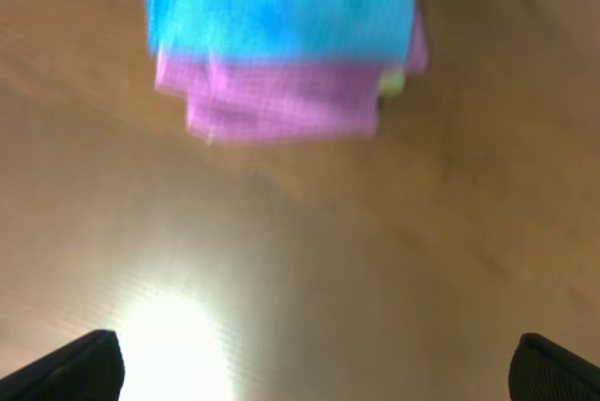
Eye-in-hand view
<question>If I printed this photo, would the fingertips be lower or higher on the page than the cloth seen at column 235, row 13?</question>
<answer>lower</answer>
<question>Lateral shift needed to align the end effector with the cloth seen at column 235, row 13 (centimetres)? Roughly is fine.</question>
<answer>5 centimetres to the left</answer>
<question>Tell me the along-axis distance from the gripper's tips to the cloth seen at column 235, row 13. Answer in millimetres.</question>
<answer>215 millimetres</answer>
